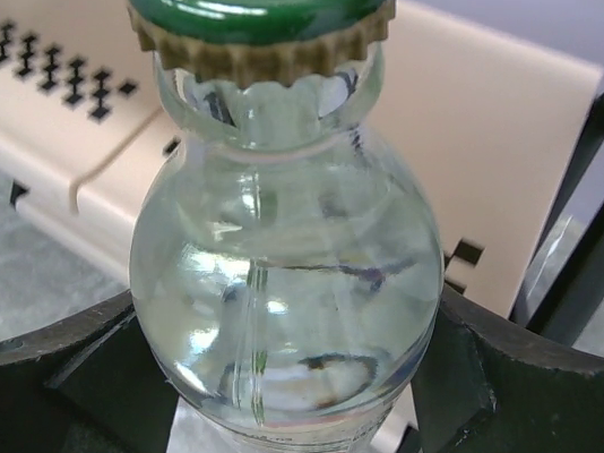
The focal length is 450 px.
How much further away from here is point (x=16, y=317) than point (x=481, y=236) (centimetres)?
It's 22.8 cm deeper.
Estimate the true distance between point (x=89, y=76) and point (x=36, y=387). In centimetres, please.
It comes to 28.1 cm.
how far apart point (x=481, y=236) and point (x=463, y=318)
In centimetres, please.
About 15.1 cm.
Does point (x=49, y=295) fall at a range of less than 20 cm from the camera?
no
